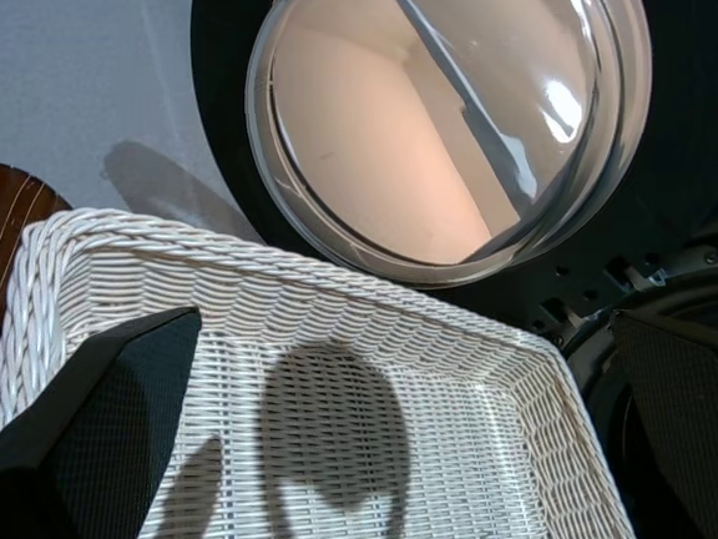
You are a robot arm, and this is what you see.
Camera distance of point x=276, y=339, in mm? 312 millimetres
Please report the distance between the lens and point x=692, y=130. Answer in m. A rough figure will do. 0.31 metres
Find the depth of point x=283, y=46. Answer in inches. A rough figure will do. 12 inches
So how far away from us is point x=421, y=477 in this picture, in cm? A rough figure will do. 35 centimetres
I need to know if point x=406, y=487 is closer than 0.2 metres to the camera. no
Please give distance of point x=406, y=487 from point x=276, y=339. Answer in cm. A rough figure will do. 14 centimetres
